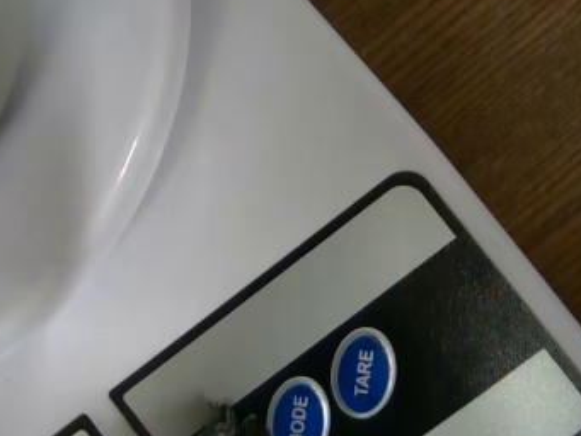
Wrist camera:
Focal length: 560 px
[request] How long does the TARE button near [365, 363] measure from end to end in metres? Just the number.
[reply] 0.016
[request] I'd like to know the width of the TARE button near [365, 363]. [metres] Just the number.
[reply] 0.011
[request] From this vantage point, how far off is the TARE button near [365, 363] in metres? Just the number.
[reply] 0.097
